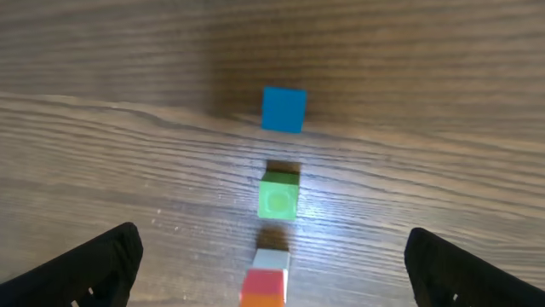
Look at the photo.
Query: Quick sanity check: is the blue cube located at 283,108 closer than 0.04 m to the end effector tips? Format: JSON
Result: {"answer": false}
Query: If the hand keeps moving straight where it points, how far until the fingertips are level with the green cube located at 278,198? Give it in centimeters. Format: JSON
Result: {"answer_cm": 8}
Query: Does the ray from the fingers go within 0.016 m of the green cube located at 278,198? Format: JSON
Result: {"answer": false}
